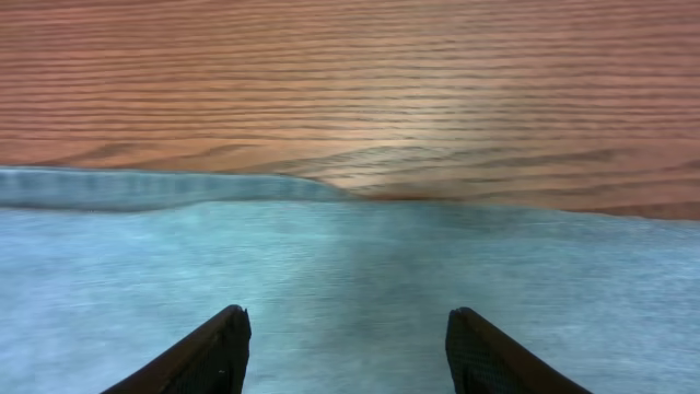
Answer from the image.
In camera coordinates, the light blue garment at (348,271) has a depth of 19.0cm.
